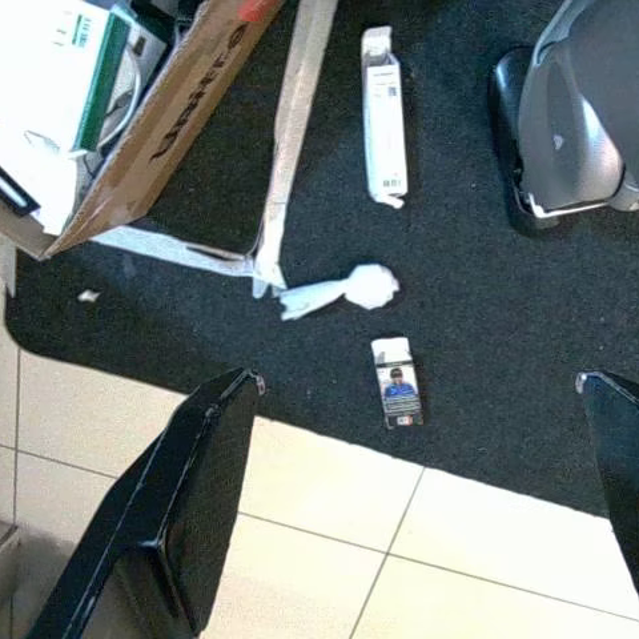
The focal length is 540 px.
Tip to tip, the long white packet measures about one hundred seventy-five millimetres.
